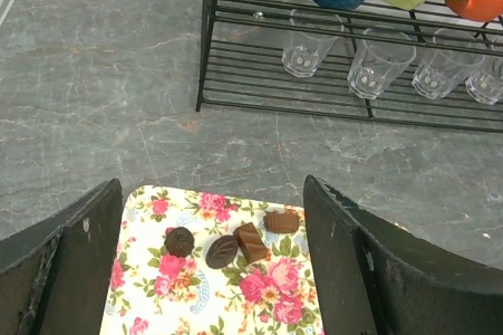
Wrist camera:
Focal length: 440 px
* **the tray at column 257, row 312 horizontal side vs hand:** Right
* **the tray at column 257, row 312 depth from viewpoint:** 396 millimeters
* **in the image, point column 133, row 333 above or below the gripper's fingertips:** Below
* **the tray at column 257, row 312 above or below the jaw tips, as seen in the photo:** Below
